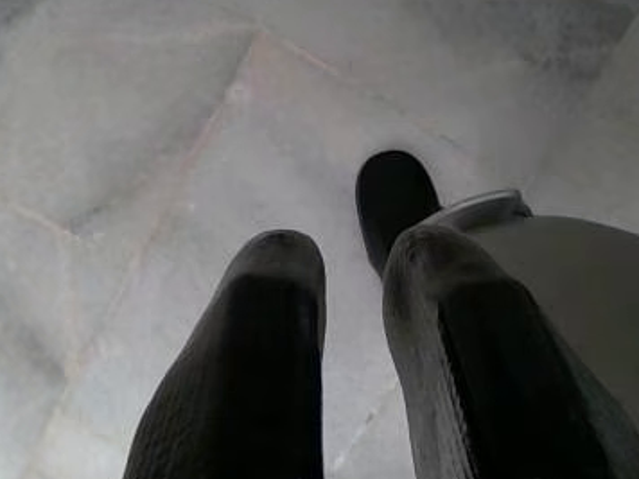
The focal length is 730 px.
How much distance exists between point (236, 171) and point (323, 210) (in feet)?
0.289

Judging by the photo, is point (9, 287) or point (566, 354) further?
point (9, 287)

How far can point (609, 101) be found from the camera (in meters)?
0.649

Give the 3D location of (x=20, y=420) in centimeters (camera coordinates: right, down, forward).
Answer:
(-28.5, 17.3, 69.7)

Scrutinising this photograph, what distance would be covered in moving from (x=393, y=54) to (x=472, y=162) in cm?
12.0

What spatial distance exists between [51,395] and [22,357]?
0.045m

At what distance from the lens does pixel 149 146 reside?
2.186 feet

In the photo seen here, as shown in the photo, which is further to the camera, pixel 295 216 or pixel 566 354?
pixel 295 216

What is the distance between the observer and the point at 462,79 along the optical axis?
2.136 ft

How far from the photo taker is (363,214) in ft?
2.140

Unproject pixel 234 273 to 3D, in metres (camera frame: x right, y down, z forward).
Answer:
(-0.010, 0.004, 0.086)

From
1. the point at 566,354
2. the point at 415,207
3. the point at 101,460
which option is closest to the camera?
the point at 566,354

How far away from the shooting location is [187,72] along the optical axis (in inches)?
25.96

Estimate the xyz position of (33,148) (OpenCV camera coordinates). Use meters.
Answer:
(-0.268, -0.085, 0.673)

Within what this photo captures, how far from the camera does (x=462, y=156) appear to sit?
65.6cm

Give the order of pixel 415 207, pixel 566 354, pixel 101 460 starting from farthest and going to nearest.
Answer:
1. pixel 101 460
2. pixel 415 207
3. pixel 566 354

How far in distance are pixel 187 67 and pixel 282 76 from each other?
88 mm

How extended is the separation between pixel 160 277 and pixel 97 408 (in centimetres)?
14.0

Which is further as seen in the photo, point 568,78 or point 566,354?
point 568,78

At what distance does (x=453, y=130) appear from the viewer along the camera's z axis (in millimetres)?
655

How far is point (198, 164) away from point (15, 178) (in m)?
0.176

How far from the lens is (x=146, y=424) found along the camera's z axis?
70mm

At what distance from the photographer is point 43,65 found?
0.666 m
